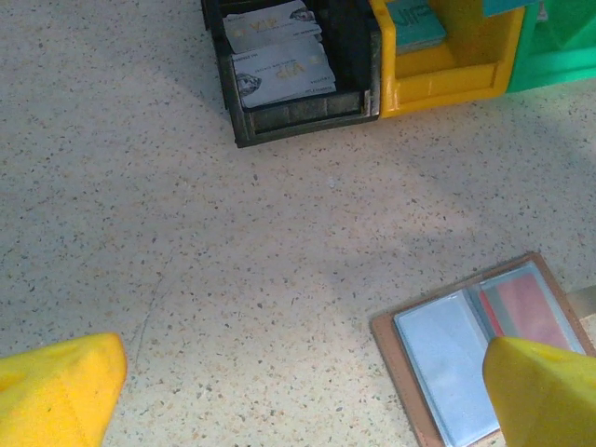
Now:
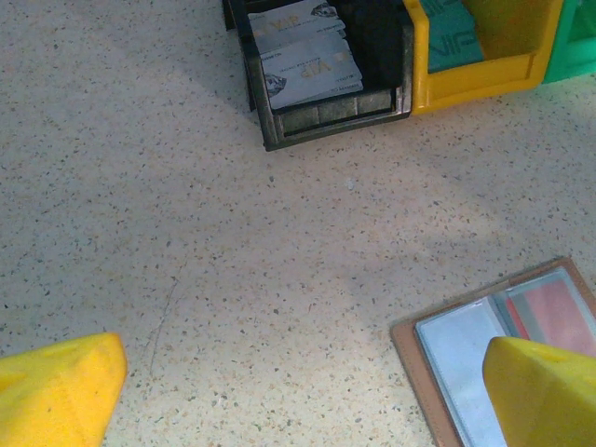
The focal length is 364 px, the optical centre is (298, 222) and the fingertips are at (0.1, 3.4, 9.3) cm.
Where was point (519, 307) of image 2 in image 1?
[491, 300]
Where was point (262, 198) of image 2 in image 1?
[246, 196]
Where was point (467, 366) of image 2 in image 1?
[443, 356]
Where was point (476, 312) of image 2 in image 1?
[451, 304]
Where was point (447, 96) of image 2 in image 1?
[413, 101]
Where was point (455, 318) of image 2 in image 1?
[432, 310]
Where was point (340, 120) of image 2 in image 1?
[310, 120]
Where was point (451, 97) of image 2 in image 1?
[417, 102]
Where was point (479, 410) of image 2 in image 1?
[454, 397]
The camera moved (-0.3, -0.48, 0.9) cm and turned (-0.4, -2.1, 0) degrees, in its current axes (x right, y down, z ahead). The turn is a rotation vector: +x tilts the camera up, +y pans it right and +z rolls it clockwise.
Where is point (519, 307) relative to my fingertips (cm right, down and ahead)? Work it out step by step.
Same point in image 1: (491, 300)
Lens distortion: small
With the camera's turn undone = (491, 300) rotated by (0.4, 2.1, 0) degrees = (508, 299)
Disparity in x = 508 - 519 = -11 px
Pixels from centre = 508 - 298 = 210 px
Depth = (focal length * move right - pixels from centre * move ahead) / disparity = (364 * (-0.3) - 210 * 0.9) / (-11) = (-109.2 - 189) / (-11) = -298.2 / (-11) = 27.1 cm
Right of the camera: about 16.7 cm
Down from the camera: about 6.4 cm
Offset = (right, down, depth) - fingertips = (16.7, 6.4, 27.1) - (0.1, 3.4, 9.3) = (16.6, 3.0, 17.8) cm
If I closed now, would that point be between the fingertips? no
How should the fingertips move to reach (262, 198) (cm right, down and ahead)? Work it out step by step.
Same point in image 1: (246, 196)
Lens distortion: small
With the camera's turn undone = (246, 196) rotated by (0.4, 2.1, 0) degrees = (260, 194)
Disparity in y = 194 - 198 = -4 px, too small to triangulate
Depth by eye: about 29.2 cm
Right of the camera = (x - centre x) * depth / focal length = (262 - 298) * 29.2 / 364 = -2.9 cm
Down from the camera = (y - centre y) * depth / focal length = (198 - 222) * 29.2 / 364 = -1.9 cm
Offset = (right, down, depth) - fingertips = (-2.9, -1.9, 29.2) - (0.1, 3.4, 9.3) = (-3.0, -5.3, 19.9) cm
If I closed now, would that point be between the fingertips? no
